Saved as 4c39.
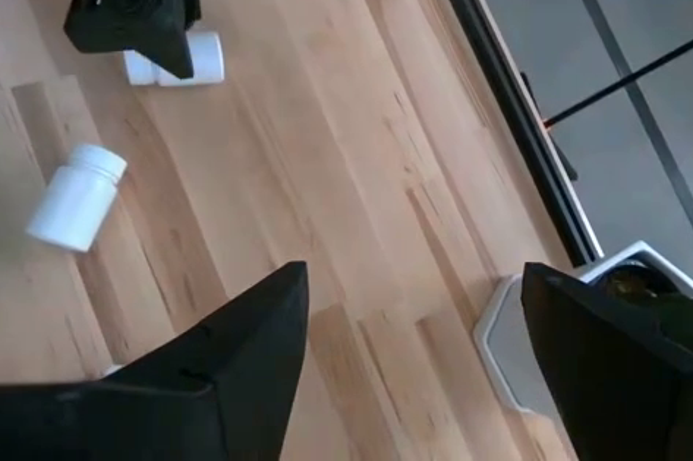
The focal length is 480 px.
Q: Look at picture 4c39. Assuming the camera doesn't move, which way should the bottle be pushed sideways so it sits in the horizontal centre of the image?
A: right
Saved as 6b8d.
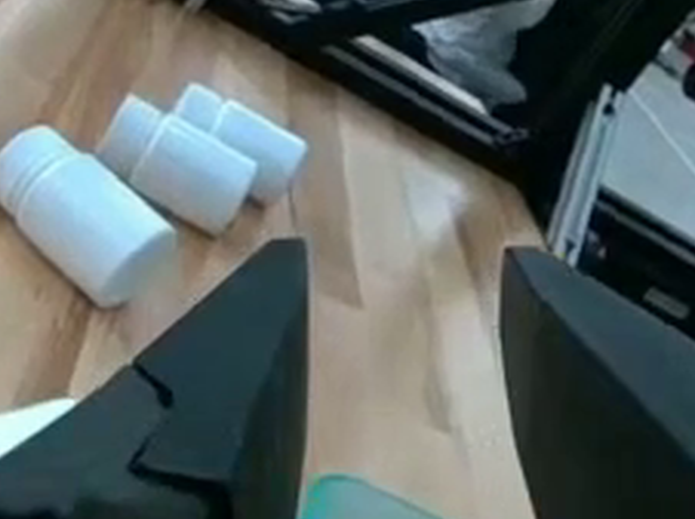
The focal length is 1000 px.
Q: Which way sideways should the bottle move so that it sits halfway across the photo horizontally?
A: right
